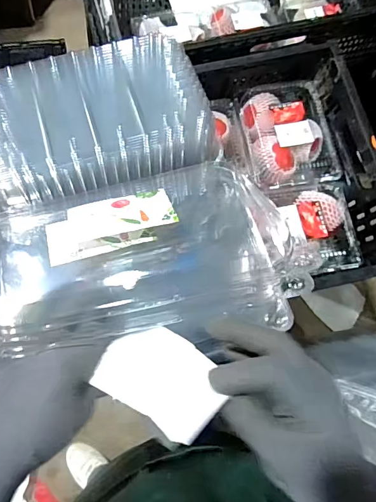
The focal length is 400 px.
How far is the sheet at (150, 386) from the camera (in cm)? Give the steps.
Edges: (111, 343), (214, 416)
Actual size: about 9.2 cm
Apparent size = sqrt((214 - 111)^2 + (416 - 343)^2) = 126 px
Distance from the camera = focal length * actual size / apparent size = 400 * 9.2 / 126 = 29.2 cm
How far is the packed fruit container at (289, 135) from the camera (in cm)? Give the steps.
Edges: (271, 85), (300, 184)
Actual size: about 18.4 cm
Apparent size = sqrt((300 - 271)^2 + (184 - 85)^2) = 103 px
Distance from the camera = focal length * actual size / apparent size = 400 * 18.4 / 103 = 71.5 cm
